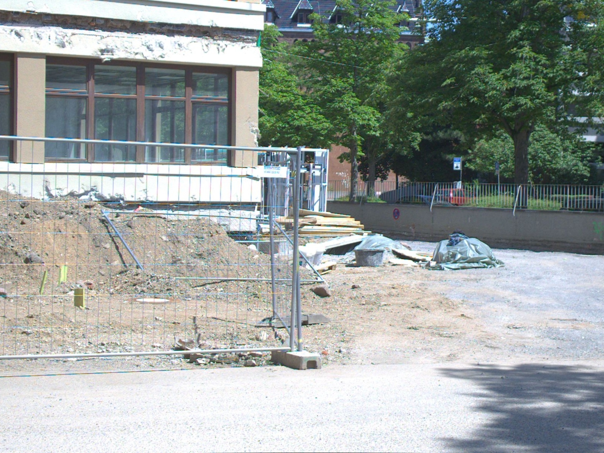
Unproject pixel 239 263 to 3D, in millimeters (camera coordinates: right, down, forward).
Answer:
(-1005, 593, 20933)

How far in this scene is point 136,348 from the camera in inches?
501

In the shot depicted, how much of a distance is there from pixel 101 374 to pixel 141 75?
27956 millimetres

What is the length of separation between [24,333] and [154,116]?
19471 mm

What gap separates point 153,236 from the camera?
68.5 ft

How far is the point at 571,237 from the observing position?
3684cm

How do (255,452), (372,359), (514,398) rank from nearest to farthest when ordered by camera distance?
(255,452) → (514,398) → (372,359)

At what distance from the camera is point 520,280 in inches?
942

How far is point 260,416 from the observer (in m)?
9.30

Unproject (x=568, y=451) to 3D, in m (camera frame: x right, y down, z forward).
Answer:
(1.68, 1.41, 8.16)

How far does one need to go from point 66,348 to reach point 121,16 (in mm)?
19897

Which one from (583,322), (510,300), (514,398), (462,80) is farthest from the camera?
(462,80)

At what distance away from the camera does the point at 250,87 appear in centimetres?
3346

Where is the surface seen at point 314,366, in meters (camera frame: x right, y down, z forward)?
(0.11, 1.25, 11.63)

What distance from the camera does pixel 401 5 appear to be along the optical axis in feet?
174

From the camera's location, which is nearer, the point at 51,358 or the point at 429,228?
the point at 51,358

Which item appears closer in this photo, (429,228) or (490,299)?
(490,299)

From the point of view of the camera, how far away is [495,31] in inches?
1666

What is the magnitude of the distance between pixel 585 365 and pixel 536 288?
997 cm

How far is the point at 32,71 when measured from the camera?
30.5 m

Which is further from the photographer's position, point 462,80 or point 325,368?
point 462,80

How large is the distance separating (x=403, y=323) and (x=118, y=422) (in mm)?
7288

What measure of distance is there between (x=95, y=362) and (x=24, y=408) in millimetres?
2397
